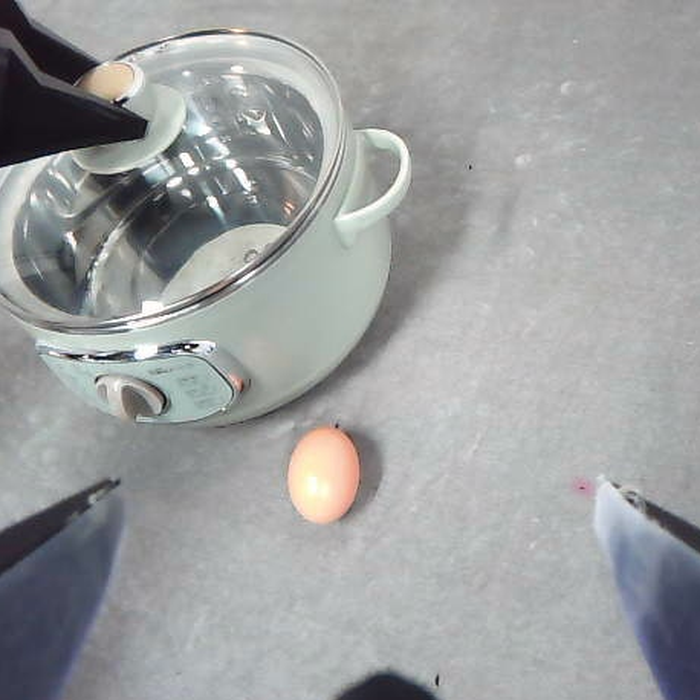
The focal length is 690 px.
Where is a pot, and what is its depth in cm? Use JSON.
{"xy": [321, 306], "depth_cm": 40.2}
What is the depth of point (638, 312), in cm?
44.4
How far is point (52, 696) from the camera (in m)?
0.097
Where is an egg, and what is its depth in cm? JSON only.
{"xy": [323, 473], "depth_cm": 39.8}
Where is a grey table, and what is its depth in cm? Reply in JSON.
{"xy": [641, 230], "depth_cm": 47.4}
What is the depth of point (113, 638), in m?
0.412
